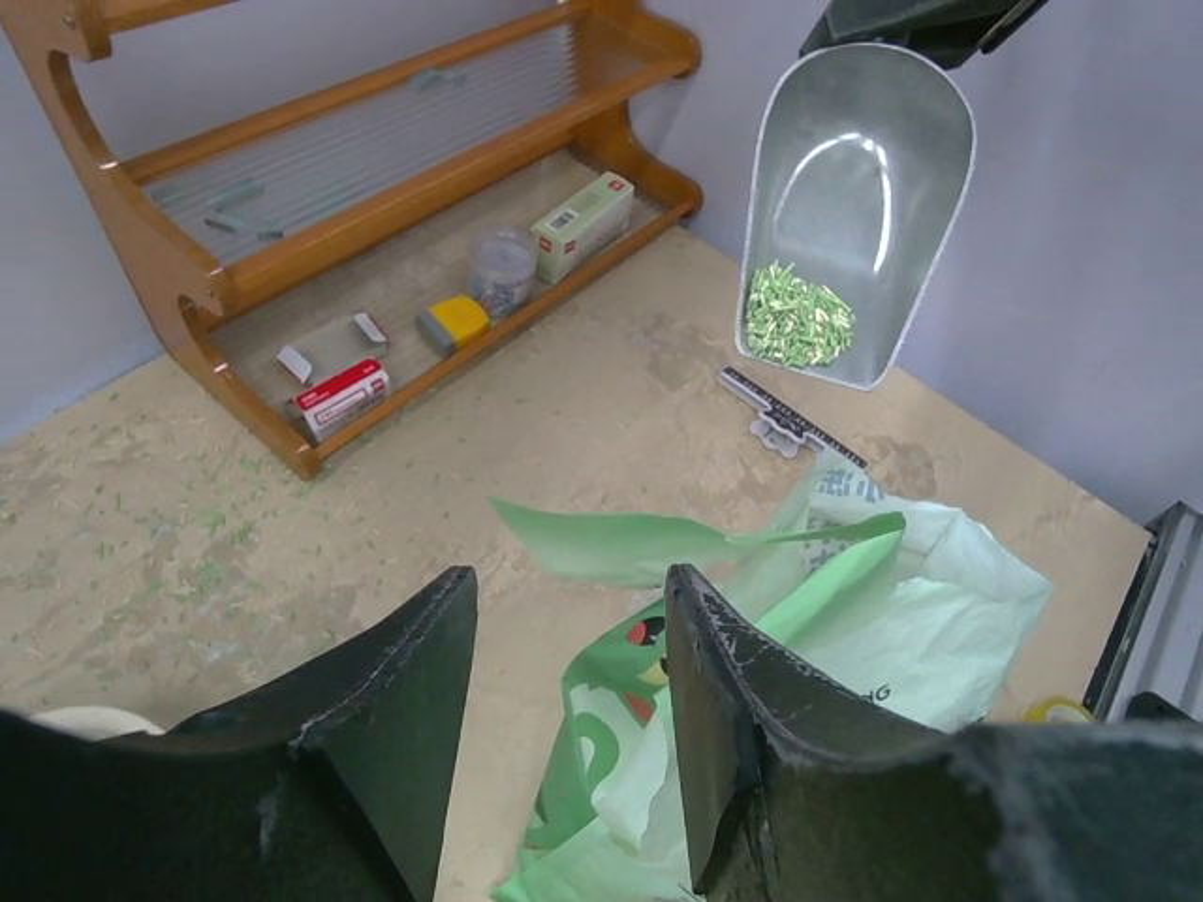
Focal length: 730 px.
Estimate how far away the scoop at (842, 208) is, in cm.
26.8
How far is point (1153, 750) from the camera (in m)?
0.03
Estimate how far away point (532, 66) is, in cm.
64.9
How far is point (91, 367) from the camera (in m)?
0.56
